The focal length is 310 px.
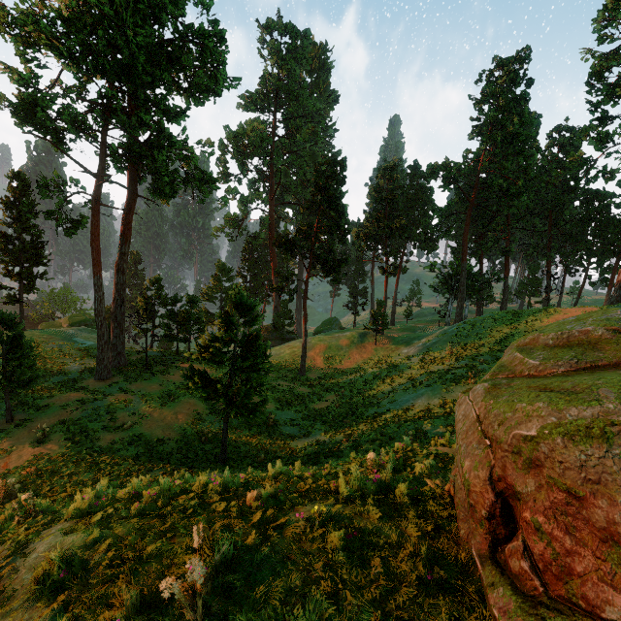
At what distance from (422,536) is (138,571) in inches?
137

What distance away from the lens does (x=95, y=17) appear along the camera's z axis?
18828mm

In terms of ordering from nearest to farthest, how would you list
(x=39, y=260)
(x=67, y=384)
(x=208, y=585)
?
(x=208, y=585) < (x=67, y=384) < (x=39, y=260)

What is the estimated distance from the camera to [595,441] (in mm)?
2160

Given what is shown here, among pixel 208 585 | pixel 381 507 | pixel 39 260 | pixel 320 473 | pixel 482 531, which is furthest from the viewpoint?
pixel 39 260

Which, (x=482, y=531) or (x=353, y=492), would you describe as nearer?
(x=482, y=531)

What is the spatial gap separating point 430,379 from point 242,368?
553 inches

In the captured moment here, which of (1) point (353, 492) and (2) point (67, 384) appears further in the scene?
(2) point (67, 384)

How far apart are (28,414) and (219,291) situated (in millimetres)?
35220

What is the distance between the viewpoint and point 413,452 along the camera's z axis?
947 centimetres

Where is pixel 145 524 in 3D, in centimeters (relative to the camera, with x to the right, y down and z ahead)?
(-250, 324, 470)

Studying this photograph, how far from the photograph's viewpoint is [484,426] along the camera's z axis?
3176 mm

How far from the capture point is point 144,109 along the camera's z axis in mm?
21641

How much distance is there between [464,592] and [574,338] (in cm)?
350

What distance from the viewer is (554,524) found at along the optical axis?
7.40ft

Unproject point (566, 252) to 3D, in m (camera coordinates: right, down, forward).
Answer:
(45.21, -10.21, 54.91)

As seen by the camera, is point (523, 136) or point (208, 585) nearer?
point (208, 585)

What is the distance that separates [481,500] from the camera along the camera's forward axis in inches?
111

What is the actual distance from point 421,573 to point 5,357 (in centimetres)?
2162

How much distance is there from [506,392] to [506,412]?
0.56m

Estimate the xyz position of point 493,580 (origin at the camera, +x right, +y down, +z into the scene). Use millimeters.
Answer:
(1438, 2125, 2441)

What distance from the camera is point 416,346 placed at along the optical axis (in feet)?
123

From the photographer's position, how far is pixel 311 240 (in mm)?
35656
